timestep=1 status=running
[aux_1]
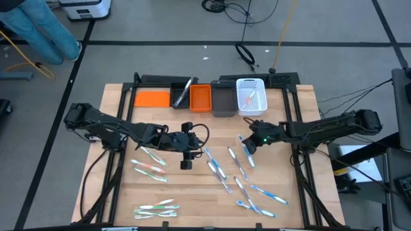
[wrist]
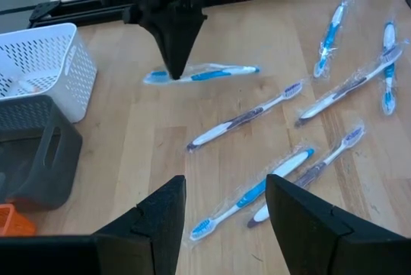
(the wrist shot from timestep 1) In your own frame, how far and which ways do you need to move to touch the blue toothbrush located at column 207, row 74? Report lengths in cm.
Left by 0.2 centimetres; up by 1.9 centimetres; forward by 30.2 centimetres

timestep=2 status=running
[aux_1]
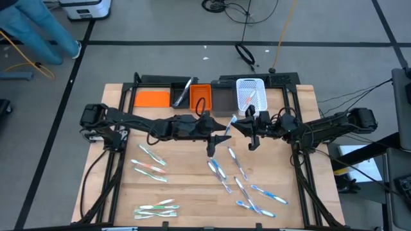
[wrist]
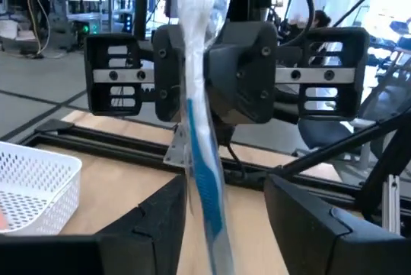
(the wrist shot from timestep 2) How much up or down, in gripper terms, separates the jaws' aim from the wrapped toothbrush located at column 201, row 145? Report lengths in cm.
Up by 2.1 centimetres

